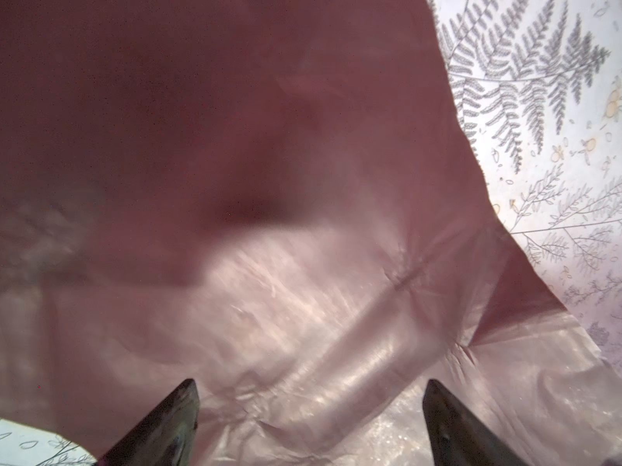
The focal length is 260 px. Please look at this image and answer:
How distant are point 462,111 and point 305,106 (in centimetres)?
9.3

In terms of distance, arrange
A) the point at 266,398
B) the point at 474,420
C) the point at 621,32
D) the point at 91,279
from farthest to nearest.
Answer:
the point at 621,32 > the point at 266,398 > the point at 91,279 > the point at 474,420

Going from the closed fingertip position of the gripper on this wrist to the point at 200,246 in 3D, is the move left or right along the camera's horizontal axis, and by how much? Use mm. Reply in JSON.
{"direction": "left", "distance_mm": 51}

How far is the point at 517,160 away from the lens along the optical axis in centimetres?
17.2

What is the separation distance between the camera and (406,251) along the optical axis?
153mm

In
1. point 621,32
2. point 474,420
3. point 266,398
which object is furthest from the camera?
point 621,32

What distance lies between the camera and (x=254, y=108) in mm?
120

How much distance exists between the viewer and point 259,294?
0.134m

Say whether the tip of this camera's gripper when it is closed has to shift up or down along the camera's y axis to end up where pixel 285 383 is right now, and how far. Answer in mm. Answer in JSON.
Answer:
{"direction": "down", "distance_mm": 28}

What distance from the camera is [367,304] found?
15.4 cm

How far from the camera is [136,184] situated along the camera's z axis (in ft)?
0.375

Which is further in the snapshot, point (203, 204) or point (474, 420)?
point (203, 204)

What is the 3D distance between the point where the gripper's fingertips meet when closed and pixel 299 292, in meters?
0.054

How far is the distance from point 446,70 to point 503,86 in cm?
4.2

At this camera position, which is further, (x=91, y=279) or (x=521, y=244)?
(x=521, y=244)

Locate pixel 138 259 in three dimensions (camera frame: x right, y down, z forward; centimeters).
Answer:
(-7.7, 1.1, 11.6)

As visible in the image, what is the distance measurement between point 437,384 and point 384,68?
133 millimetres

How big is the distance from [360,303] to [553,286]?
187 millimetres

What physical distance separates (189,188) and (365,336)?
0.412 ft

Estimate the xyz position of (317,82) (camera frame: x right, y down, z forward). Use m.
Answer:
(0.003, -0.066, 0.125)

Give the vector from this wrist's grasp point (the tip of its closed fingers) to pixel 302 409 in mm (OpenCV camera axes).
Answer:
(-5, 47, 65)

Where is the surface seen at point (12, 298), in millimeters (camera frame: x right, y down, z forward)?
(-128, 26, 111)

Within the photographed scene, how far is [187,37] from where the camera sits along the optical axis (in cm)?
10.7

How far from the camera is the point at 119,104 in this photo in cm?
10.6

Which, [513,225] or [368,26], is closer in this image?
[368,26]

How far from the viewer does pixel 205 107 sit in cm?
11.5

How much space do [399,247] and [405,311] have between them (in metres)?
0.042
